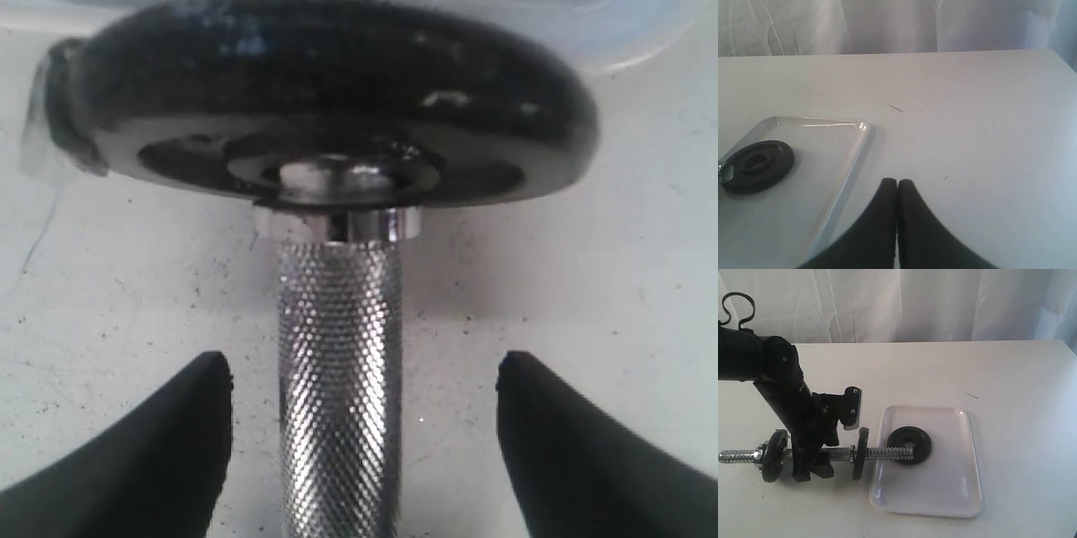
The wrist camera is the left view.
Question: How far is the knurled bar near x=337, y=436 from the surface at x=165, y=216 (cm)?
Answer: ~8.1 centimeters

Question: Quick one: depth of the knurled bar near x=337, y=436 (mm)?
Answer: ~106 millimeters

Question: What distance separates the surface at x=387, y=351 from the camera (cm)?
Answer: ~10.8 centimeters

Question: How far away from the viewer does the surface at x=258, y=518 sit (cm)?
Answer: ~16.4 centimeters

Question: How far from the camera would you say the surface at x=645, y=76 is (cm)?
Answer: ~13.9 centimeters

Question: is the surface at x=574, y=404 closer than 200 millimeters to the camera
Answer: yep

